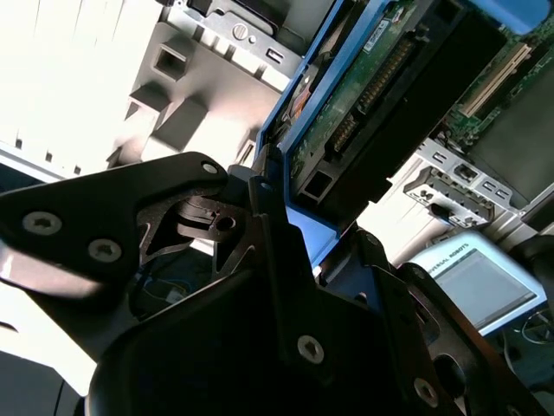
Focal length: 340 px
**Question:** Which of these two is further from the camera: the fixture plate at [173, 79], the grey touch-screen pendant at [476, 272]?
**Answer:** the grey touch-screen pendant

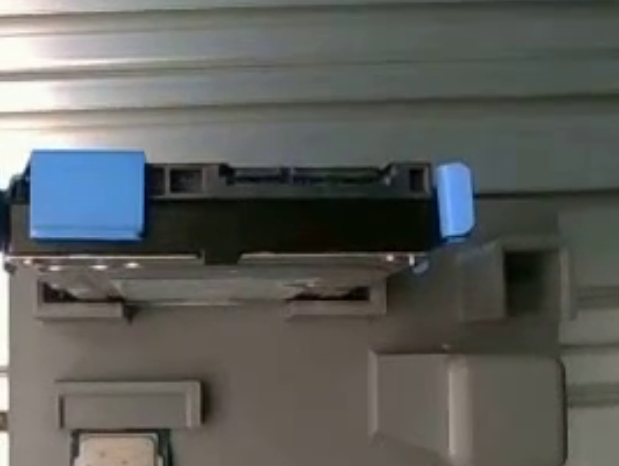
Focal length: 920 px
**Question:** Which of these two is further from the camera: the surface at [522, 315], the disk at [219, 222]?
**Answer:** the surface at [522, 315]

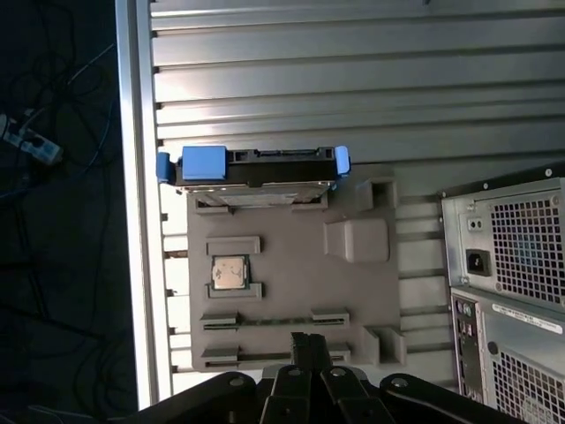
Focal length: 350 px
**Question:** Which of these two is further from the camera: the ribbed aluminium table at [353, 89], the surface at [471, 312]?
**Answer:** the ribbed aluminium table at [353, 89]

